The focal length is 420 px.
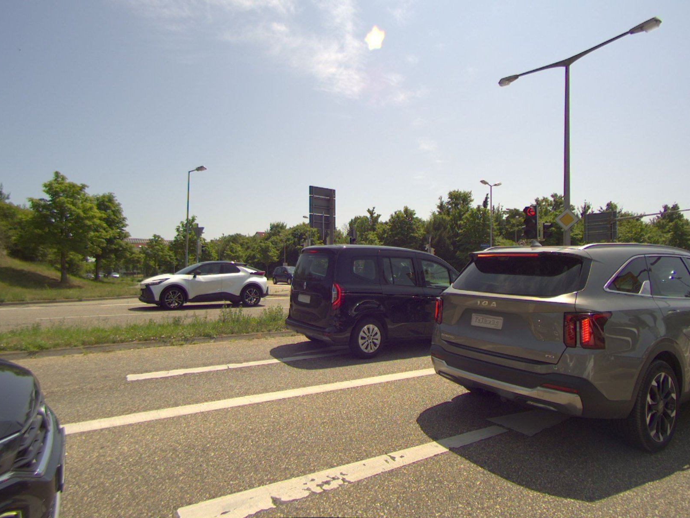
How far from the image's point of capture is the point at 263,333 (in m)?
8.50

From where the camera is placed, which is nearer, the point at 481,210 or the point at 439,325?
the point at 439,325

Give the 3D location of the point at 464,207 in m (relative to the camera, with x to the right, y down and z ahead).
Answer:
(17.17, -7.11, 62.58)

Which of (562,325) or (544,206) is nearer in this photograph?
(562,325)

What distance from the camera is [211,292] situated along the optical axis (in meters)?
14.0

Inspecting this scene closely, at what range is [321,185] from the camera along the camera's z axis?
29.4m

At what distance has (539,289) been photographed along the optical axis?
11.9 ft

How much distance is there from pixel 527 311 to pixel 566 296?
306 millimetres

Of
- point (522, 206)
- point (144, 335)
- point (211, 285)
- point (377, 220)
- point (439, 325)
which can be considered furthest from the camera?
point (377, 220)

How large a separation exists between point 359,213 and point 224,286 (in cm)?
5734

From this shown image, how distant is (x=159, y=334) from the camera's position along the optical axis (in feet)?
24.8

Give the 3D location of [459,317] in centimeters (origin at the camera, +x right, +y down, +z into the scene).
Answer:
(111, 55, 418)

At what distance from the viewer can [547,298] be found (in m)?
3.43

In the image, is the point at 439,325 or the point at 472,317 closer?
the point at 472,317

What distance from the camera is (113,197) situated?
3773 centimetres

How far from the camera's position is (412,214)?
2453 inches

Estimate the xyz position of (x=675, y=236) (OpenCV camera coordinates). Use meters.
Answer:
(47.65, -3.10, 64.05)

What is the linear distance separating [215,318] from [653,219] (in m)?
84.8

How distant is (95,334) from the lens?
7089 millimetres

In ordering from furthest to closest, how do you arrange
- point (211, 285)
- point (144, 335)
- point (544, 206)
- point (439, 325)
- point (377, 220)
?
point (377, 220), point (544, 206), point (211, 285), point (144, 335), point (439, 325)

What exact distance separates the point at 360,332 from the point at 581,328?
3.81m

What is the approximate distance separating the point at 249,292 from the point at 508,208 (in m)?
56.2

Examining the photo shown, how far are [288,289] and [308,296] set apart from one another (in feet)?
1.60
